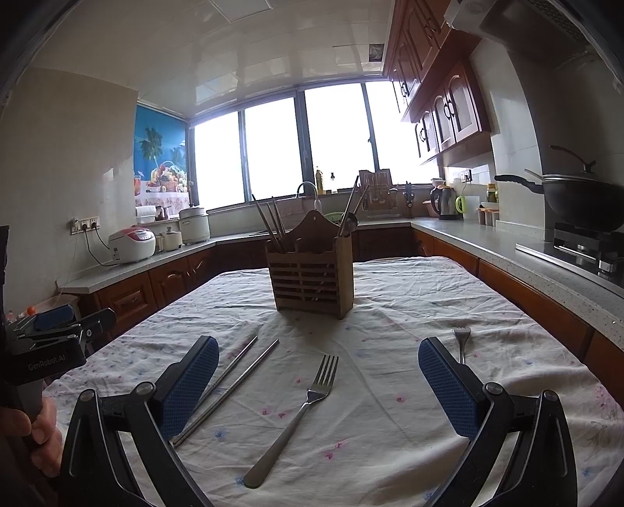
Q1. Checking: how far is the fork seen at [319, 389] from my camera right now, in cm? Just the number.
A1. 23.6

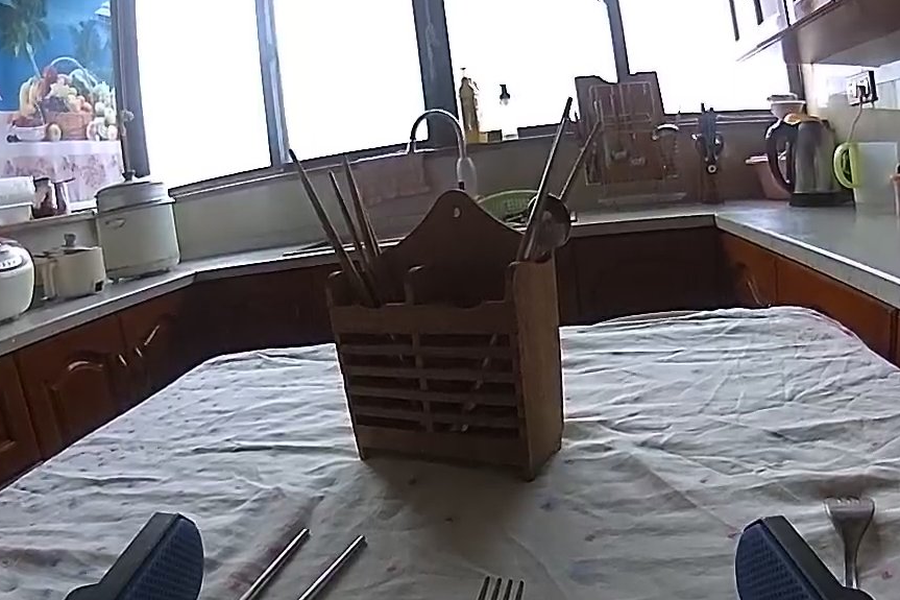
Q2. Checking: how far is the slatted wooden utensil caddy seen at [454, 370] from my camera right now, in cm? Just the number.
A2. 41.2

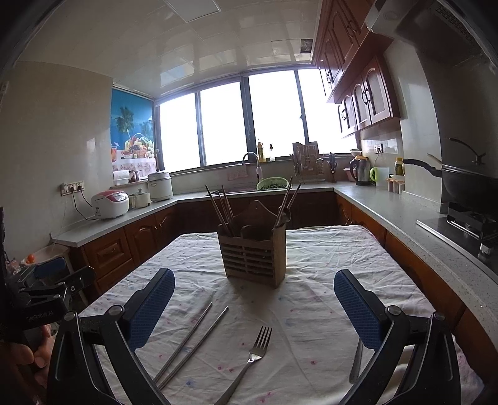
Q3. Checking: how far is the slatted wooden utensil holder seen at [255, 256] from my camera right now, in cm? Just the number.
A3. 41.0

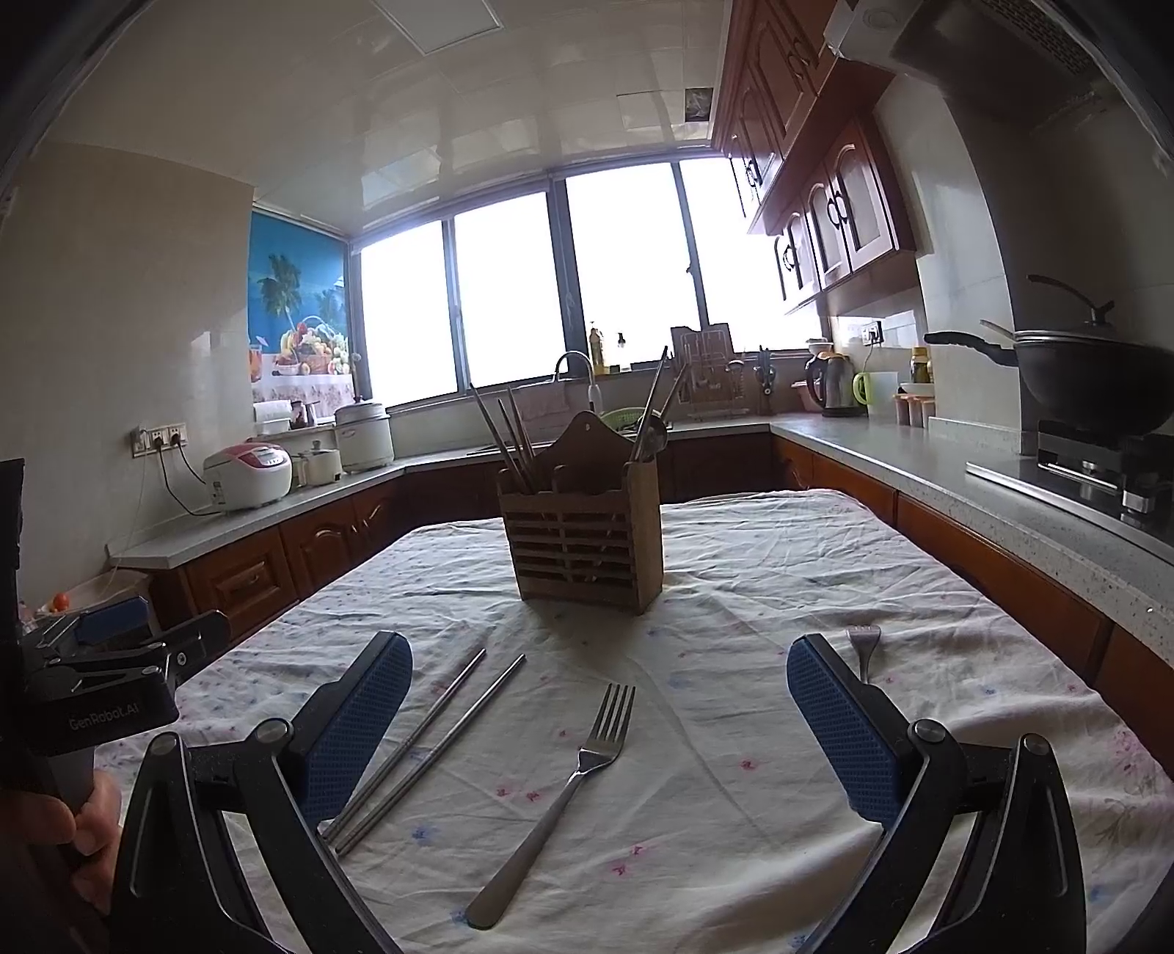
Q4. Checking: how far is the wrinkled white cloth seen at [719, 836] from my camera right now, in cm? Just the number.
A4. 16.2

